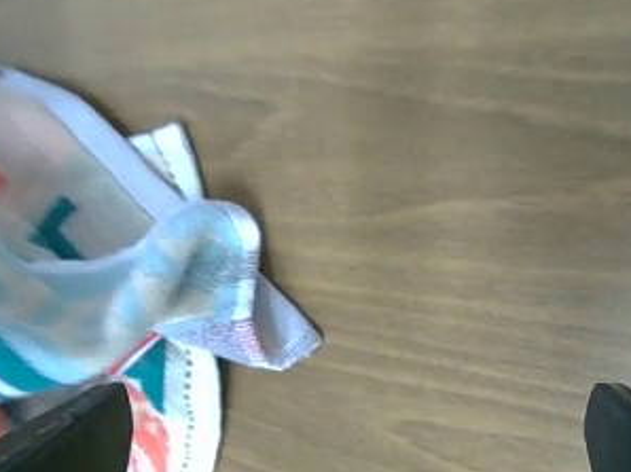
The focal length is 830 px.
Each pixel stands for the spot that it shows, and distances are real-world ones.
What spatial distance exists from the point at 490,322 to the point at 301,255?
0.253 ft

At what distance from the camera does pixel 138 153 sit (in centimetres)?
33.2

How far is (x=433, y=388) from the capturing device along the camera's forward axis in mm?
272

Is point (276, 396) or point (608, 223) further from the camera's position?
point (276, 396)

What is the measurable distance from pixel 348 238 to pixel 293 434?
86mm

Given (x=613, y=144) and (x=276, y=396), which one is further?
(x=276, y=396)

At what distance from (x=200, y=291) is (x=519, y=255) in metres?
0.12

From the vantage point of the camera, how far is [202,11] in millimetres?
307

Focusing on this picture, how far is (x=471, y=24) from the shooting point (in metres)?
0.24

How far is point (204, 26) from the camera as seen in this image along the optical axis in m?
0.31

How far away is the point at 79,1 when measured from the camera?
1.144 ft

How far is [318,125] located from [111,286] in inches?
3.81

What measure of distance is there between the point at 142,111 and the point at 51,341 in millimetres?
102

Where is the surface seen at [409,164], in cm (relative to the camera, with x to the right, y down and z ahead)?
(3.0, -2.4, 26.3)

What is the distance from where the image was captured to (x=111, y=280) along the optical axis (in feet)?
1.00

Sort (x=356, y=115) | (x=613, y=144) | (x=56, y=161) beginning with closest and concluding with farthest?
(x=613, y=144), (x=356, y=115), (x=56, y=161)

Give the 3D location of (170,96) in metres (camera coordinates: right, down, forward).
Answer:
(-0.057, -0.055, 0.325)

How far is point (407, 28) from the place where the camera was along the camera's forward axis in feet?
0.84

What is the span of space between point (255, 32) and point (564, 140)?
0.12 m

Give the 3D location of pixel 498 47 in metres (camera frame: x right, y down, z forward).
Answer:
(0.053, -0.055, 0.239)

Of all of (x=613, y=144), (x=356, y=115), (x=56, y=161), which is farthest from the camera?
(x=56, y=161)

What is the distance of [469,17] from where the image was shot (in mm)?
243

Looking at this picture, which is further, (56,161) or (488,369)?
(56,161)
